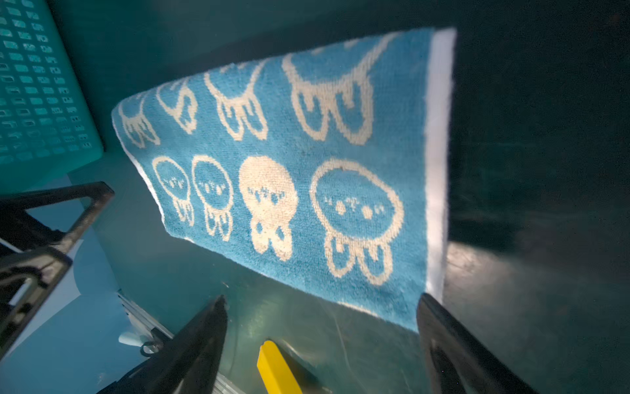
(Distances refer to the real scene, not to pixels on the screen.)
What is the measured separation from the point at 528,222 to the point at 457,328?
0.054 m

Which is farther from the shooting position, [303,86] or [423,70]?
[303,86]

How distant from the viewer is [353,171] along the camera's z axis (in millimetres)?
106

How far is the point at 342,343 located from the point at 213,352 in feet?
0.406

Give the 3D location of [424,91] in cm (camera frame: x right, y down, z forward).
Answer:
(3.9, -3.2, 7.9)

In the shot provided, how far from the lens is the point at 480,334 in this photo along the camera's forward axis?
0.116 meters

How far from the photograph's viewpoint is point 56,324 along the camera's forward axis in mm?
532

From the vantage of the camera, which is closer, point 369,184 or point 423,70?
point 423,70

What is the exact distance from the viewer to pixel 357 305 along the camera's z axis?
0.419 feet

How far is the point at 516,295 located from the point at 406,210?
6.3cm

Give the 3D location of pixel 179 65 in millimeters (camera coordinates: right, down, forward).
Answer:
(-107, -88, 172)

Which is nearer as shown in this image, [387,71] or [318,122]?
[387,71]

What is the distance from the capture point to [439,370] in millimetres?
79

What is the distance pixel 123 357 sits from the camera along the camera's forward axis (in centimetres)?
64.8

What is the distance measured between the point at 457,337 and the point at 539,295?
60mm

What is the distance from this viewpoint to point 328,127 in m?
0.103

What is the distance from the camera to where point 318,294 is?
5.59 inches

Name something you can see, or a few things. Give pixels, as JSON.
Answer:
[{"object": "white hem band", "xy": [438, 153]}]
